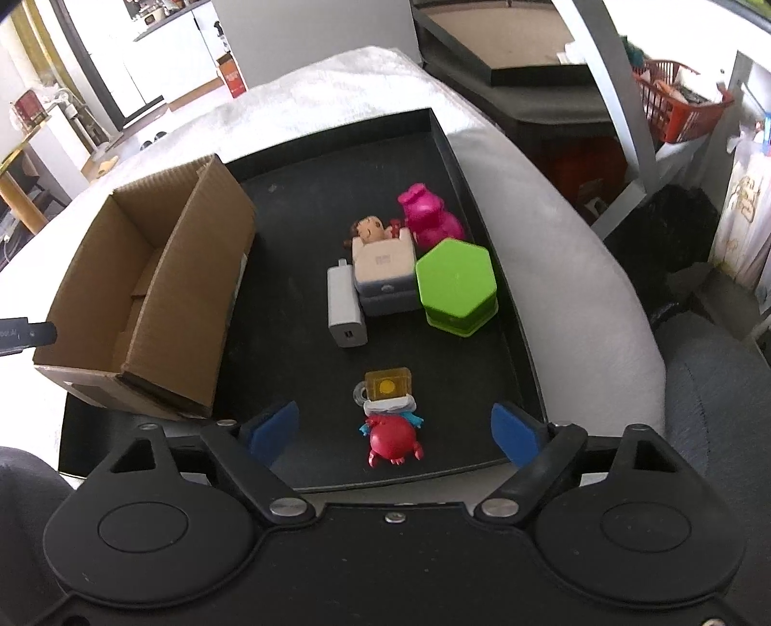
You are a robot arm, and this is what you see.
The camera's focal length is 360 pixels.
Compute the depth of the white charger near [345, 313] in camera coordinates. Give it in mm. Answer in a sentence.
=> The white charger near [345, 313] appears at a camera distance of 202 millimeters.
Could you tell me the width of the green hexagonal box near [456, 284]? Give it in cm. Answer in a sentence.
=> The width of the green hexagonal box near [456, 284] is 4.1 centimeters.
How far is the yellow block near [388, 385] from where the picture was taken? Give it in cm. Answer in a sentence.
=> The distance between the lens and the yellow block near [388, 385] is 19.0 centimeters.
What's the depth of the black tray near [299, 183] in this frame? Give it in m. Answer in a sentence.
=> The black tray near [299, 183] lies at roughly 0.315 meters from the camera.
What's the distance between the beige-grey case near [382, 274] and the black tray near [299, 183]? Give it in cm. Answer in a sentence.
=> The 3D distance between the beige-grey case near [382, 274] and the black tray near [299, 183] comes to 17.5 centimeters.
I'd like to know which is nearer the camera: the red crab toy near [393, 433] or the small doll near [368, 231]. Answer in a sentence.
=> From the camera's viewpoint, the closer of the red crab toy near [393, 433] and the small doll near [368, 231] is the red crab toy.
